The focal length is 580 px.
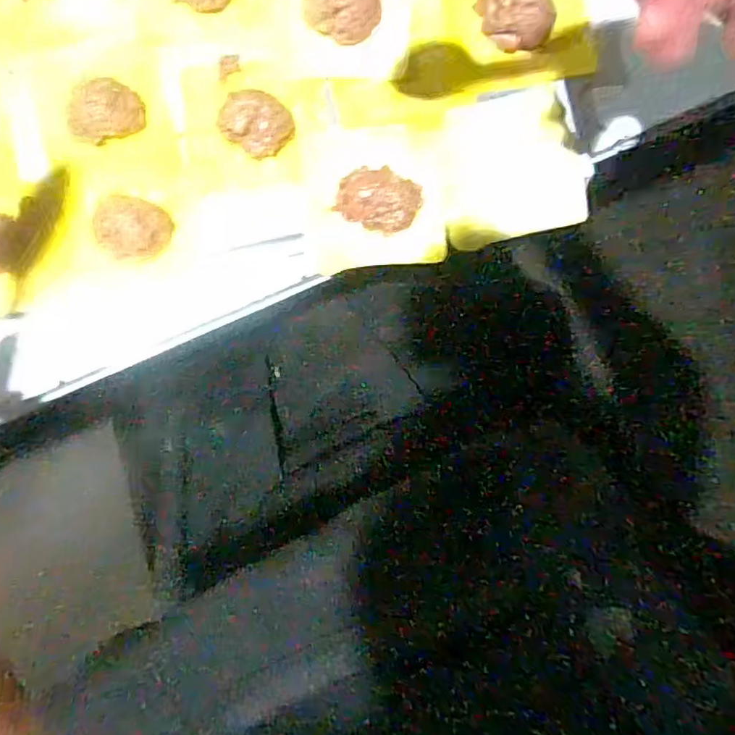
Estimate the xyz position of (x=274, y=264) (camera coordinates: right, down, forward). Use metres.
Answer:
(-0.054, -0.059, 0.319)

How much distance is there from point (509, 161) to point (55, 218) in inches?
9.64

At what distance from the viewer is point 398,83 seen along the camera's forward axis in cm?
31.3

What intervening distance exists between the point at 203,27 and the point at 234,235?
0.383ft

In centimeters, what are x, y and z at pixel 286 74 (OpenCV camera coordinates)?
(-4.5, -16.2, 30.6)

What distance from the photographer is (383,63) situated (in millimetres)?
312

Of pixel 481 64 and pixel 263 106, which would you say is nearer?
pixel 263 106

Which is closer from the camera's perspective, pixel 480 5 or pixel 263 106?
pixel 263 106

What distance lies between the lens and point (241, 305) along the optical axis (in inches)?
12.60

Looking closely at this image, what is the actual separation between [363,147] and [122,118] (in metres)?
0.130

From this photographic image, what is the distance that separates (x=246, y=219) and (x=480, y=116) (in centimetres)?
13.8

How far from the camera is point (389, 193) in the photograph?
30.9 cm

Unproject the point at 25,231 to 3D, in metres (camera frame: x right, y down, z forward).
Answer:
(-0.183, -0.074, 0.284)

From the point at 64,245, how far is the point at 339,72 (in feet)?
0.582

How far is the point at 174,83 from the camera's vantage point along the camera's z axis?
0.983 ft

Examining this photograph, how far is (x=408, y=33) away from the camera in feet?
1.023

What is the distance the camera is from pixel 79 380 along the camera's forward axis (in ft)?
0.985

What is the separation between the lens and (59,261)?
291mm

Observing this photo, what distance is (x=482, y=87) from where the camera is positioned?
0.318 m

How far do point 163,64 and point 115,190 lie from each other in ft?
0.253
